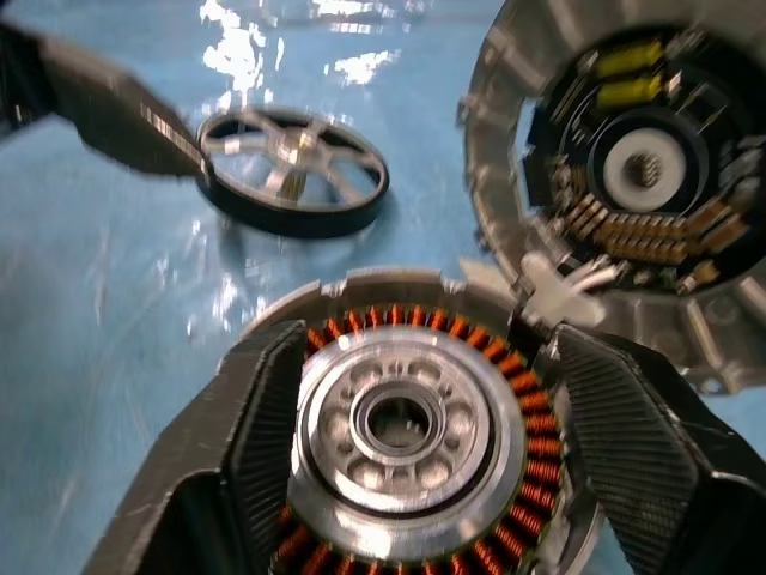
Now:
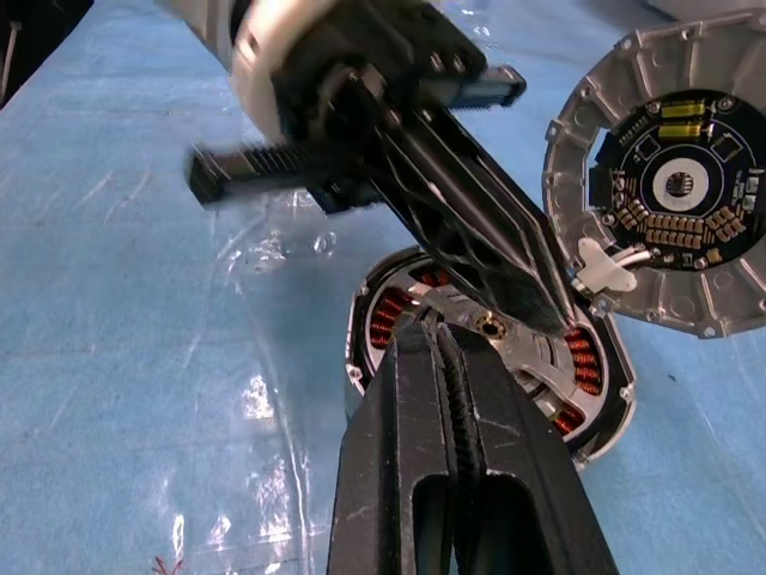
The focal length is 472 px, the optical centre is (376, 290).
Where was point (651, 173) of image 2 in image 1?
[601, 157]
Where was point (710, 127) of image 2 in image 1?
[671, 82]
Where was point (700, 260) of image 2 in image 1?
[685, 280]
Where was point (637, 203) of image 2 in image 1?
[588, 202]
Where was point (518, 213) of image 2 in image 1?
moved
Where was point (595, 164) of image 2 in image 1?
[526, 153]
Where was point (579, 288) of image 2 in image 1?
[531, 321]
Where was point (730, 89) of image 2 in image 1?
[692, 17]
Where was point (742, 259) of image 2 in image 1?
[749, 277]
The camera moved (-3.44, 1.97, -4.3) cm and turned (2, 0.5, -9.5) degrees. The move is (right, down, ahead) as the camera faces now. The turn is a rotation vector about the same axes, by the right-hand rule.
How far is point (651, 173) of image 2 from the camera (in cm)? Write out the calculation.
Same point in image 1: (601, 157)
Lens distortion: small
Without the rotation = (601, 157) rotated by (-2, -0.5, 9.5) degrees = (612, 213)
Parallax in y = 213 − 173 = 40 px
Pixels from centre = 213 − 290 = -77 px
Depth = (focal length × move down − pixels from centre × move ahead) ÷ parallax = (472 × 1.97 − (-77) × (-4.3)) ÷ 40 = (929.84 − 331.1) ÷ 40 = 598.74 ÷ 40 = 15.0 cm
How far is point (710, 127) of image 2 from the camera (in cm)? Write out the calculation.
Same point in image 1: (671, 82)
Lens distortion: small
Without the rotation = (671, 82) rotated by (-2, -0.5, 9.5) degrees = (690, 152)
Parallax in y = 152 − 127 = 25 px
Pixels from centre = 152 − 290 = -138 px
Depth = (focal length × move down − pixels from centre × move ahead) ÷ parallax = (472 × 1.97 − (-138) × (-4.3)) ÷ 25 = (929.84 − 593.4) ÷ 25 = 336.44 ÷ 25 = 13.5 cm
